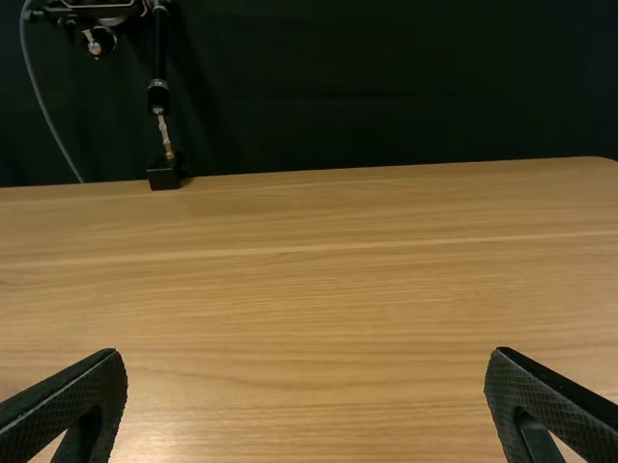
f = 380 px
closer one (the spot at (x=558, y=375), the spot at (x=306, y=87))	The spot at (x=558, y=375).
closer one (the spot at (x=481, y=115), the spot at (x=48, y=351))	The spot at (x=48, y=351).
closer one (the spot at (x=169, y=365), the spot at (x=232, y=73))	The spot at (x=169, y=365).
